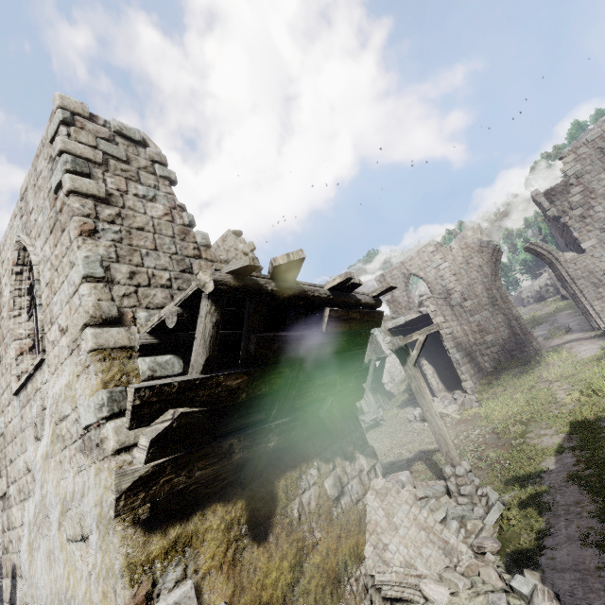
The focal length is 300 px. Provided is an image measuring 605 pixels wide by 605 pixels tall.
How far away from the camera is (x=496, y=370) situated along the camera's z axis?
69.7 feet

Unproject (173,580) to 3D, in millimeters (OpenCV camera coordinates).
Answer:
(-1534, 3309, 3596)

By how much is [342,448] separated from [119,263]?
601cm

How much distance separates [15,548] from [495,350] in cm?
2488

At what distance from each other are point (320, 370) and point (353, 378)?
5.32 feet

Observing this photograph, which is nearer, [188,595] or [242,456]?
[188,595]

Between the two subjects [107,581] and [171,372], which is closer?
[107,581]

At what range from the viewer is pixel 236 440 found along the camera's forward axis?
4.45m

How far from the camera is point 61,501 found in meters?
4.48

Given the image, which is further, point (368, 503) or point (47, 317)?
point (368, 503)

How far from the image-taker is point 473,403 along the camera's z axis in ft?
52.7

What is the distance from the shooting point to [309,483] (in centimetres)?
580

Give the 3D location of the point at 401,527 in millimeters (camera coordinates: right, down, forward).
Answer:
(2095, 4780, 6414)

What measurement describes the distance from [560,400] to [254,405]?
43.0 feet

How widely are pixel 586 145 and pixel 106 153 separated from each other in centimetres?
2633

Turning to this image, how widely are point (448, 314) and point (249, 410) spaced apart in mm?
20512

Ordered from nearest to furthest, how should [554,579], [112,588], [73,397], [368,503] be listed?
[112,588] < [73,397] < [554,579] < [368,503]

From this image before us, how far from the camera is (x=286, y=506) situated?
520 cm

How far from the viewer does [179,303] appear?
4.14m

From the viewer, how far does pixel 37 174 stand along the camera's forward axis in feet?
20.8

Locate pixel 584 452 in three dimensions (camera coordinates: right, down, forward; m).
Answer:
(7.46, 3.96, 8.00)

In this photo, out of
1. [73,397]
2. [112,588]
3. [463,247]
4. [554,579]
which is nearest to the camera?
[112,588]

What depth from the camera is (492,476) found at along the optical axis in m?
8.70
